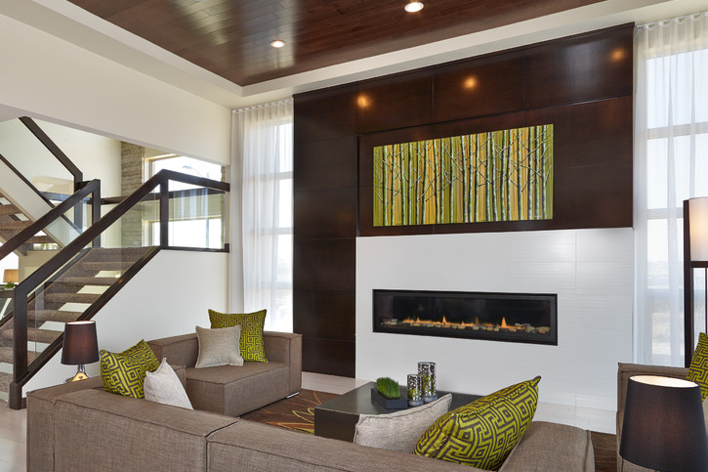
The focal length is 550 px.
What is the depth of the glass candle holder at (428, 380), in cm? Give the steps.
Endpoints: (426, 361), (428, 402)
True size ≈ 26.9 cm
Size in the image = sqrt((428 - 426)^2 + (402 - 361)^2) = 41 px
Distance = focal length * true size / size in the image = 550 * 26.9 / 41 = 360.9 cm
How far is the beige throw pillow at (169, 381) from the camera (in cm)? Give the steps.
Endpoints: (164, 357), (164, 404)
True size ≈ 22.0 cm
Size in the image = 404 - 357 = 47 px
Distance = focal length * true size / size in the image = 550 * 22.0 / 47 = 257.4 cm
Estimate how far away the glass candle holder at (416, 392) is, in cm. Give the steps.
Endpoints: (412, 373), (416, 406)
True size ≈ 21.4 cm
Size in the image = sqrt((416 - 412)^2 + (406 - 373)^2) = 33 px
Distance = focal length * true size / size in the image = 550 * 21.4 / 33 = 356.7 cm
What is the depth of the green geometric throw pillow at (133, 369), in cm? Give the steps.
Endpoints: (100, 363), (159, 363)
True size ≈ 28.2 cm
Size in the image = 159 - 100 = 59 px
Distance = focal length * true size / size in the image = 550 * 28.2 / 59 = 262.9 cm
